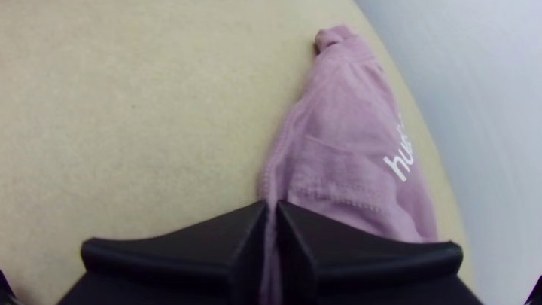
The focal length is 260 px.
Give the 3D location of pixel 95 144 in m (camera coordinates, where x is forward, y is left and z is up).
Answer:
(0.082, 0.067, 0.002)

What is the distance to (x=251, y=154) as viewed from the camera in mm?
126

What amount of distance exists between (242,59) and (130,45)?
68 mm

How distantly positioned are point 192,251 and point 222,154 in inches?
2.85

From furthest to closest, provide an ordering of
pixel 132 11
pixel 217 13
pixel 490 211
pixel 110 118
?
pixel 490 211
pixel 217 13
pixel 132 11
pixel 110 118

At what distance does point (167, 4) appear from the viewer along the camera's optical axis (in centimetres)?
12.9

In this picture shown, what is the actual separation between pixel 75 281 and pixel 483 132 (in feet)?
1.73

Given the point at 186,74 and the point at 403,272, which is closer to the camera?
the point at 403,272

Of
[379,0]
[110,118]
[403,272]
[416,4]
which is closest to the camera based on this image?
[403,272]

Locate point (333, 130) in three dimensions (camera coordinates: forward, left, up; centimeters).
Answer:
(14.2, -3.5, 1.2)

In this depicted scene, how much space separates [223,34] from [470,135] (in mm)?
443

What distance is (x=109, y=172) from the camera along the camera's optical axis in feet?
0.27

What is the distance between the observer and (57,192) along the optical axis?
67 millimetres

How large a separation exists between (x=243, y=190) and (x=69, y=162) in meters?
0.07

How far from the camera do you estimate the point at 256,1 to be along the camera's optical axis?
189 mm

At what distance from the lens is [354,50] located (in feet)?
0.63

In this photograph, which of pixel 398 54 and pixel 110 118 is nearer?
pixel 110 118

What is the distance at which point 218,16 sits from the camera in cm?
15.2

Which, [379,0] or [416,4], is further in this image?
[379,0]

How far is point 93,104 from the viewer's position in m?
0.09

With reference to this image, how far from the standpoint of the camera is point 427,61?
40.0 centimetres

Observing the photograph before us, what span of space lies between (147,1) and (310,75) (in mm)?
119

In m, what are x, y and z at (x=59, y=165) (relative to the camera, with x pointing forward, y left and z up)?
(0.070, 0.076, -0.006)
